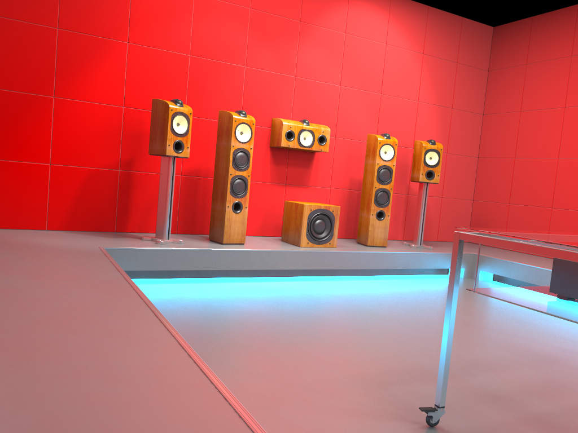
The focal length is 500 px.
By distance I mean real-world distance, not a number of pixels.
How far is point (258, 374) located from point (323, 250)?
7.02 ft

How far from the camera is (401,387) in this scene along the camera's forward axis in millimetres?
2034

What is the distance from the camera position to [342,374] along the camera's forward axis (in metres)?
2.11

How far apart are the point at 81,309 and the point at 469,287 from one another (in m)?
3.48

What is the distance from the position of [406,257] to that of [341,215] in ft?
2.82

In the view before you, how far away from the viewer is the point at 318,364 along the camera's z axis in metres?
2.20

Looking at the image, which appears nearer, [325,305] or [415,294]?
[325,305]

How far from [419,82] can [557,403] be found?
3.97 metres

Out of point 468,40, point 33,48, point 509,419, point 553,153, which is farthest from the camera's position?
point 468,40

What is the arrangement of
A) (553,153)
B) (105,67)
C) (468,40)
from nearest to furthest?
(105,67), (553,153), (468,40)

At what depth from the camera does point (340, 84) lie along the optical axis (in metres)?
4.86

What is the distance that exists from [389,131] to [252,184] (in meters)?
1.63

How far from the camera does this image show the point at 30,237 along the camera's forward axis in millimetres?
3384

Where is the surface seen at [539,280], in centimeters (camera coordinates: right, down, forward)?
(212, 54, 422)

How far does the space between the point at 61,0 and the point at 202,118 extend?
134 cm

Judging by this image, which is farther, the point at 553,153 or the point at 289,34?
the point at 553,153

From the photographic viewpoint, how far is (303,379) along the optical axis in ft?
6.62

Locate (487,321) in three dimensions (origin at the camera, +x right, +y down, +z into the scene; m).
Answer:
(1.29, 0.68, 3.24)

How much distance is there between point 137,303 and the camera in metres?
2.01

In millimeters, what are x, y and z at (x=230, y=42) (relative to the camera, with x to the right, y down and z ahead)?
(-507, -1496, 4301)

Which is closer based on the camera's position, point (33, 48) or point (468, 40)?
point (33, 48)

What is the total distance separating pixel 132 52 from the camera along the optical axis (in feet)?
12.9

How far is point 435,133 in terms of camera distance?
5503mm
